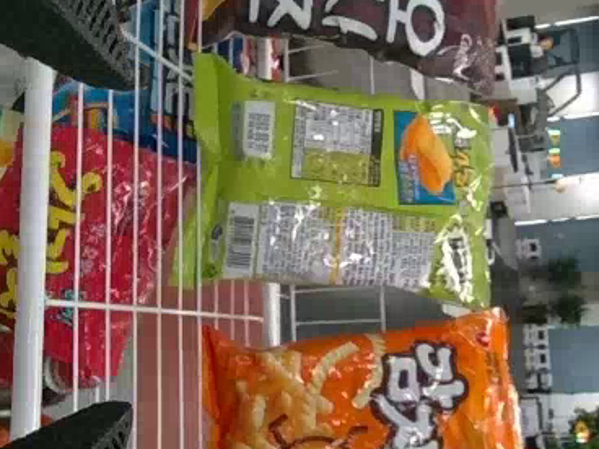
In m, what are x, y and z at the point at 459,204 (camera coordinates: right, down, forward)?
(0.122, -0.016, 0.479)

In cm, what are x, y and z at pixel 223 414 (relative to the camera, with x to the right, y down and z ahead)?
(-4.9, 12.5, 42.6)

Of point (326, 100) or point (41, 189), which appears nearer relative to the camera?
point (41, 189)

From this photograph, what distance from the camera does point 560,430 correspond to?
6.523 m

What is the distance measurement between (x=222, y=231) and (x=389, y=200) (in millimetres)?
119

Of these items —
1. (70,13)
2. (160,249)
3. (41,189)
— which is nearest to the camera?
(70,13)

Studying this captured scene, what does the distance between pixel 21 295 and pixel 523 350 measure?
7.243 meters

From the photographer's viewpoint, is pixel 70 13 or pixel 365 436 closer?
pixel 70 13

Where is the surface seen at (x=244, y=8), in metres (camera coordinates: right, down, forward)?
(-0.038, -0.154, 0.471)

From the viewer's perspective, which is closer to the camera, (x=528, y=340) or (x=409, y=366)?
(x=409, y=366)

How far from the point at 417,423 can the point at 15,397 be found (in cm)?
24.2

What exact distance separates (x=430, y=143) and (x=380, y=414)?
0.651ft

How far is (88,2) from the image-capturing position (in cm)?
13.9

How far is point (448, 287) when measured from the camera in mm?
471

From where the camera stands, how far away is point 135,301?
496 mm

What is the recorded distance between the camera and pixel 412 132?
18.39 inches

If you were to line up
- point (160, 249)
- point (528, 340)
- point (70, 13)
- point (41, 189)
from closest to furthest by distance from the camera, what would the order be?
point (70, 13) → point (41, 189) → point (160, 249) → point (528, 340)

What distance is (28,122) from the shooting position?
0.325 metres

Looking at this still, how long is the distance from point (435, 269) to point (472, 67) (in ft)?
0.541

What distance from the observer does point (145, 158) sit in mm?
500

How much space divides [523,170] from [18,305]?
6891 millimetres

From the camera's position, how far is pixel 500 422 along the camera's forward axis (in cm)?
42.8

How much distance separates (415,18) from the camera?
0.480 meters
